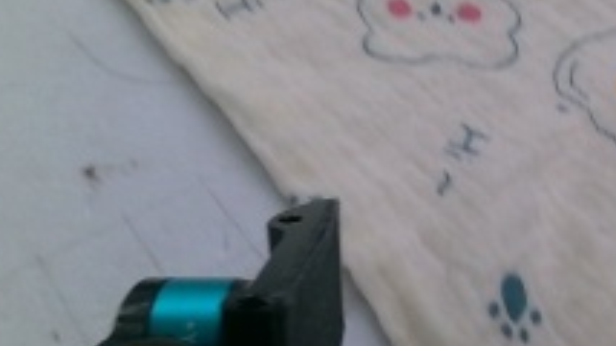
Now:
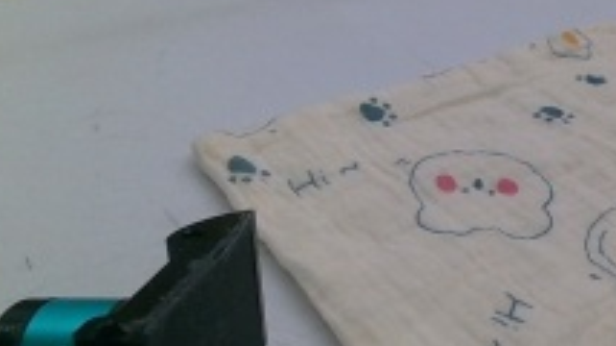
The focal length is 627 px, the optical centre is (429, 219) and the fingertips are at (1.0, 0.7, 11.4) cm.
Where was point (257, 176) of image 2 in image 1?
out of view
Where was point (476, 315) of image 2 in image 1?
[426, 147]
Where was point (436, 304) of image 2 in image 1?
[381, 134]
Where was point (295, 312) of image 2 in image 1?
[218, 143]
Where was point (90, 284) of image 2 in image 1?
out of view
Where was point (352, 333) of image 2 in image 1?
[284, 164]
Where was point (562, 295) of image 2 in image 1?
[525, 127]
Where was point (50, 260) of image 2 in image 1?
out of view
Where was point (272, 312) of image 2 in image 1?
[192, 143]
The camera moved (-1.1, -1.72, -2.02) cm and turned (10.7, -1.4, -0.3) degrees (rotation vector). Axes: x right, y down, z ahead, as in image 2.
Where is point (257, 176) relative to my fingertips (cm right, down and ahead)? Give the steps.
Match in image 1: out of view, so can't triangulate
Depth ≈ 22.9 cm
Right of the camera = (x - centre x) * depth / focal length = (257 - 429) * 22.9 / 627 = -6.3 cm
Down from the camera = (y - centre y) * depth / focal length = (176 - 219) * 22.9 / 627 = -1.6 cm
Offset = (right, down, depth) - fingertips = (-6.3, -1.6, 22.9) - (1.0, 0.7, 11.4) = (-7.3, -2.3, 11.5) cm
If I closed now, would that point be between the fingertips? no
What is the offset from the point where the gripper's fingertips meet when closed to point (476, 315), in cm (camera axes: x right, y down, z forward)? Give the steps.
Match in image 1: (426, 147)
Lens distortion: small
With the camera's turn undone = (426, 147) rotated by (-10.7, 1.4, 0.3) degrees = (441, 265)
Disparity in y = 265 - 315 = -50 px
Pixels from centre = 265 - 219 = 46 px
Depth = (focal length * move down - pixels from centre * move ahead) / disparity = (627 * (-1.72) - 46 * (-2.02)) / (-50) = (-1078.44 - (-92.92)) / (-50) = -985.52 / (-50) = 19.7 cm
Right of the camera = (x - centre x) * depth / focal length = (476 - 429) * 19.7 / 627 = 1.5 cm
Down from the camera = (y - centre y) * depth / focal length = (315 - 219) * 19.7 / 627 = 3.0 cm
Offset = (right, down, depth) - fingertips = (1.5, 3.0, 19.7) - (1.0, 0.7, 11.4) = (0.5, 2.3, 8.3) cm
If I closed now, would that point be between the fingertips? no
